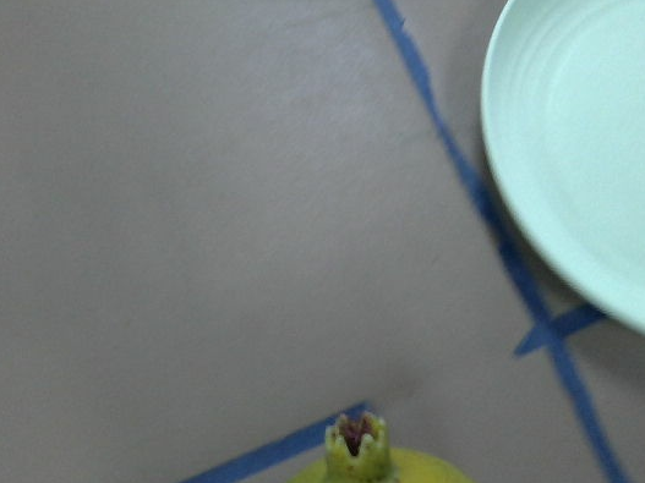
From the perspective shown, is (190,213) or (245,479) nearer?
(245,479)

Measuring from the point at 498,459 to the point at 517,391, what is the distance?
0.102ft

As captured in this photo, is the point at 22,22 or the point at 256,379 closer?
the point at 256,379

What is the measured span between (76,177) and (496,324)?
8.98 inches

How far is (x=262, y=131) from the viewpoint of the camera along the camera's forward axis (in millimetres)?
302

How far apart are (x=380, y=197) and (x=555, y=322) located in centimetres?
10.3

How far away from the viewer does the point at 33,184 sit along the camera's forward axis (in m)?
0.303

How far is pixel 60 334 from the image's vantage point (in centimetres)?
28.1

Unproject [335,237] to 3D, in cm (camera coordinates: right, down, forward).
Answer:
(0.7, -0.2, 28.4)

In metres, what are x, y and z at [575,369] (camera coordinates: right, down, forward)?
(0.117, 0.059, 0.260)

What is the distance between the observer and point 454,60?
30.5 centimetres

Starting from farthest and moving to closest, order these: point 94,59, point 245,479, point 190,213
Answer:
point 94,59
point 190,213
point 245,479

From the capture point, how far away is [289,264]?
282mm

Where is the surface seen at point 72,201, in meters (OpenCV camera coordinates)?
(-0.131, -0.021, 0.299)

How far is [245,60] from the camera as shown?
314mm

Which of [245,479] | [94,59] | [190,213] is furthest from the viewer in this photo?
[94,59]

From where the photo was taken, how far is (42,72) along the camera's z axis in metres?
0.321

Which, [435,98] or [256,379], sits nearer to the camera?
[256,379]

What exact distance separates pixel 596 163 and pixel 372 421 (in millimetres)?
201

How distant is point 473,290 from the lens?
272 mm

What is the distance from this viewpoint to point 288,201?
0.291 metres

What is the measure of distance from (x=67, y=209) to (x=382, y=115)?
17.2 cm

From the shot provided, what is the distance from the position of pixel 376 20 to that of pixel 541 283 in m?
0.167
